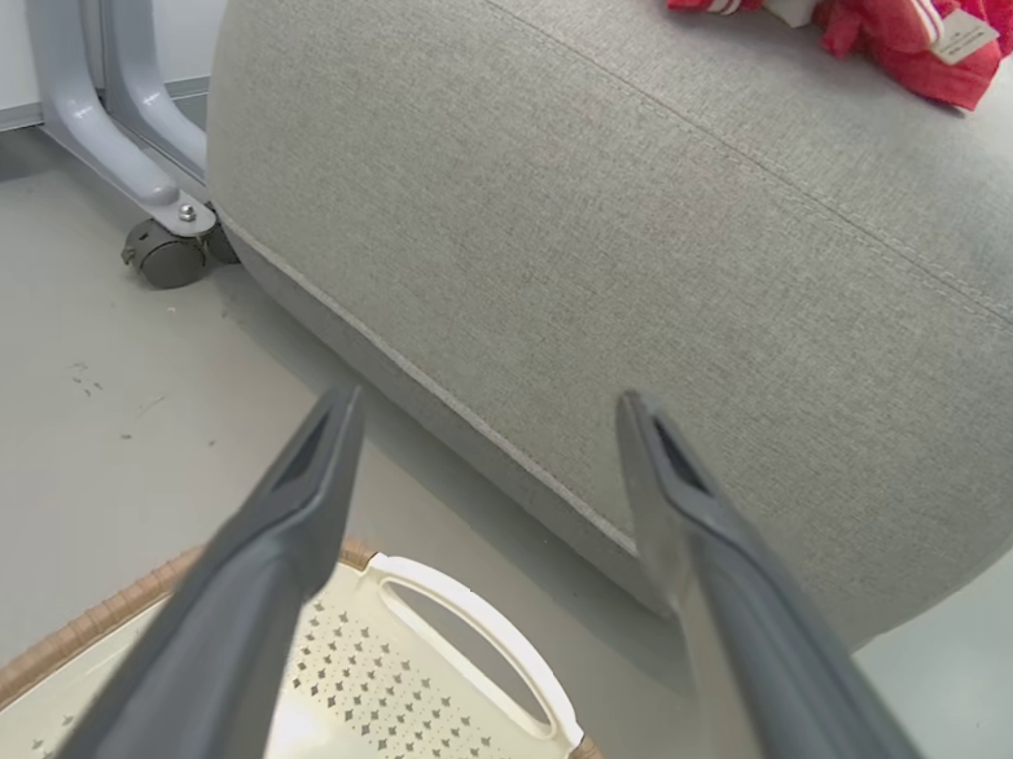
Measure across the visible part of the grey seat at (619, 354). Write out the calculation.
Real size ≈ 31.6 cm
Edges: (560, 536), (730, 18)
Size in pixels = sqrt((730 - 560)^2 + (536 - 18)^2) = 545 px
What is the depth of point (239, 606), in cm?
6.8
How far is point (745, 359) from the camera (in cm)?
29.1
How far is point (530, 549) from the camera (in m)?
0.49
